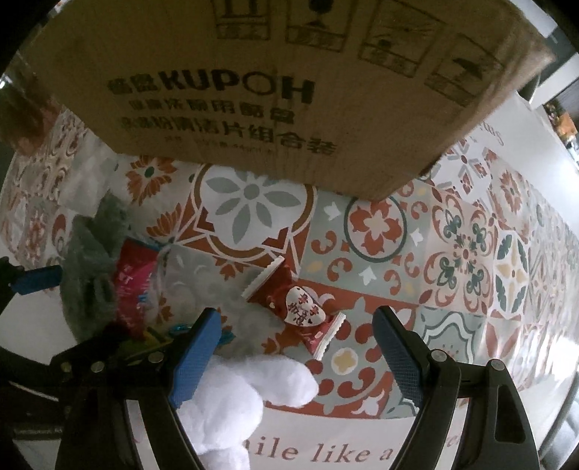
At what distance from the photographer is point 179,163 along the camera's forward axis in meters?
0.159

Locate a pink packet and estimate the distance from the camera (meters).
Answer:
[135, 285], 0.122 meters

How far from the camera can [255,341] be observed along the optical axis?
0.457 ft

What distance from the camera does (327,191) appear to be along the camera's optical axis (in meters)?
0.159

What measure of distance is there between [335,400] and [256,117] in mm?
183

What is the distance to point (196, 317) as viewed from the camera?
0.141 meters

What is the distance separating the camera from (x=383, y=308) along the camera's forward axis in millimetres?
102

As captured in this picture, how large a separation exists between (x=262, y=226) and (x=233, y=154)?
0.052m

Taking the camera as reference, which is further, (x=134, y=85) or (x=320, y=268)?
(x=320, y=268)

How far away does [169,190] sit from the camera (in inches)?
6.14

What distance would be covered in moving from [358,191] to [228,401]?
140 millimetres

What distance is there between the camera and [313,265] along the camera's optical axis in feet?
0.490

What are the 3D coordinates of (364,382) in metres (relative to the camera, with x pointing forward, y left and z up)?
(0.135, -0.054, -0.107)

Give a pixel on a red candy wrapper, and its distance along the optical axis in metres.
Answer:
[296,308], 0.126 metres

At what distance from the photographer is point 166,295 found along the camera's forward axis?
0.468 feet

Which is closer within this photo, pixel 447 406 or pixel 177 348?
pixel 447 406

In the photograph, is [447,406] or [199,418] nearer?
[447,406]

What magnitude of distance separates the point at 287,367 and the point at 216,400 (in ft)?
0.152

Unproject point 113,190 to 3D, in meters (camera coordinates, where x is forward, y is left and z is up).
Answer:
(0.156, 0.156, 0.042)
